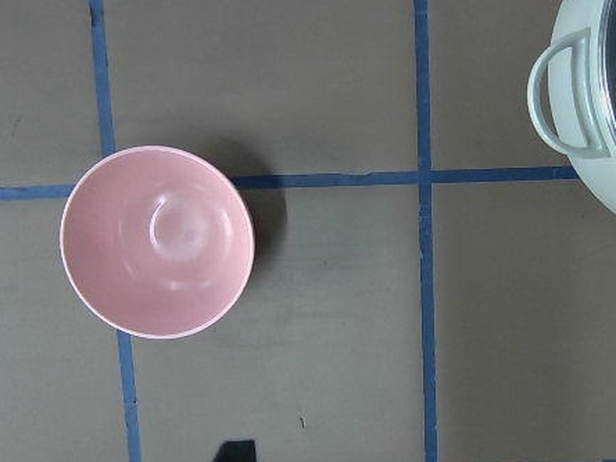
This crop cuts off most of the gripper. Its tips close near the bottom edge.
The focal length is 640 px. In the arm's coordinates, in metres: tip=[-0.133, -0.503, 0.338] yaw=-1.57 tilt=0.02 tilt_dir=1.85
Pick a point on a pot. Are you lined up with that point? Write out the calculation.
Pot: pixel (604, 186)
Where the gripper would land: (426, 249)
Error right in the image: about 0.115 m
Error up in the image: about 0.051 m
Image right, in the arm's axes = (cos(yaw), sin(yaw)) = (cos(-1.57), sin(-1.57)) = (0.001, -1.000)
Image up, in the arm's axes = (-sin(yaw), cos(yaw)) = (1.000, 0.001)
Move = error right * image right + error up * image up = 0.115 * (0.001, -1.000) + 0.051 * (1.000, 0.001) = (0.051, -0.115) m
Goal = tip + move = (-0.133, -0.503) + (0.051, -0.115) = (-0.082, -0.618) m
Length of the move = sqrt(0.051^2 + (-0.115)^2) = 0.126 m
Lined up (within 0.02 m)? 0.126 >= 0.02, so no
